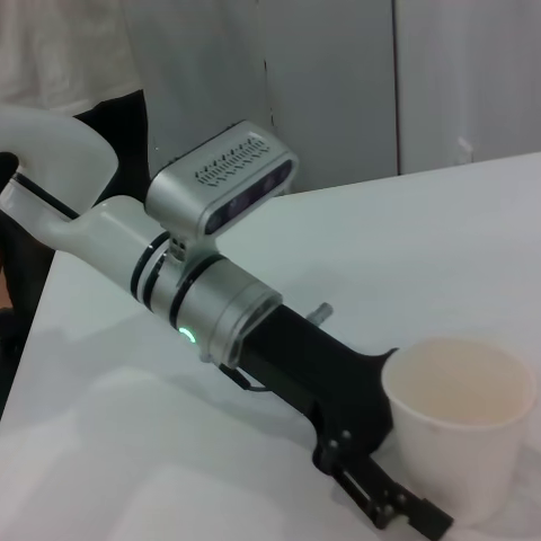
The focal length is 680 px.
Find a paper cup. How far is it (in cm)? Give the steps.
Location: (461, 395)
Edge pixels: (427, 497), (471, 342)
Apparent size = √((471 − 427)² + (497 − 342)²) = 161 px
True size ≈ 8.7 cm
Distance = focal length × true size ÷ apparent size = 680 × 8.7 ÷ 161 = 36.7 cm
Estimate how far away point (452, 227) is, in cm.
66.5
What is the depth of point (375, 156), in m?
1.904
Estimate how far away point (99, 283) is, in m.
0.662
